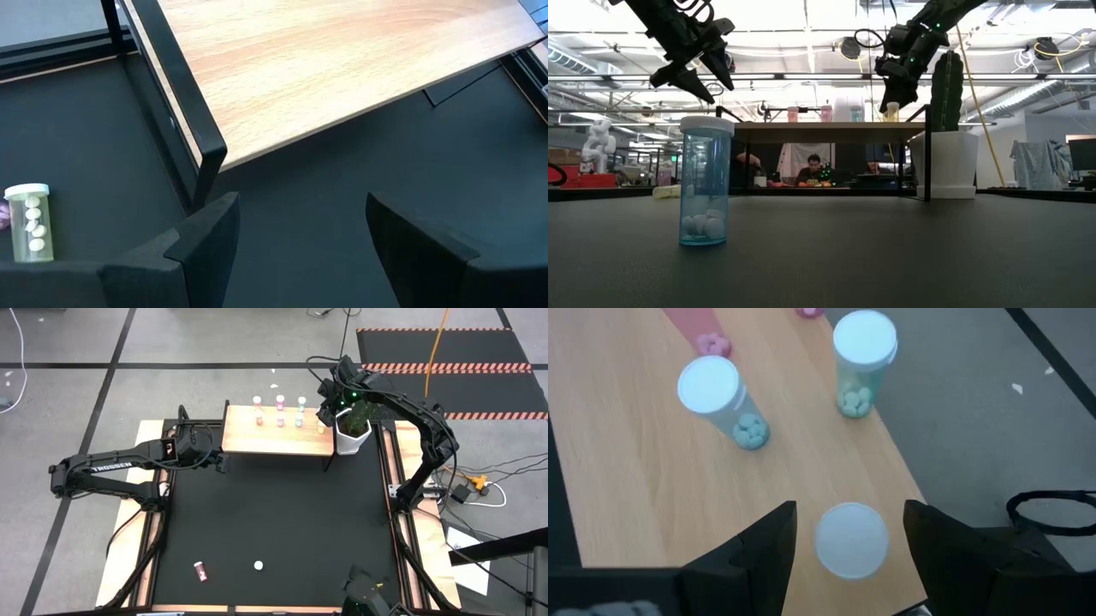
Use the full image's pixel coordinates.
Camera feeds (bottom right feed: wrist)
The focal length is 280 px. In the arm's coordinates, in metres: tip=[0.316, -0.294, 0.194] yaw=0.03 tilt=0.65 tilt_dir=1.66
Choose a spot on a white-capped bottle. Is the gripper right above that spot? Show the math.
White-capped bottle: at (851, 539)
Where the gripper would land: (850, 510)
Error right in the image ≈ 0.001 m
Error up in the image ≈ -0.011 m
Image right, in the arm's axes = (cos(yaw), sin(yaw)) = (cos(0.03), sin(0.03)) = (1.000, 0.030)
Image up, in the arm's axes = (-sin(yaw), cos(yaw)) = (-0.030, 1.000)
Move = error right × image right + error up × image up = 0.001 × (1.000, 0.030) + (-0.011) × (-0.030, 1.000) = (0.001, -0.011) m
Goal = tip + move = (0.316, -0.294) + (0.001, -0.011) = (0.317, -0.305) m
Length of the move = √(0.001² + (-0.011)²) = 0.011 m
Lined up (within 0.02 m)? 0.011 < 0.02, so yes
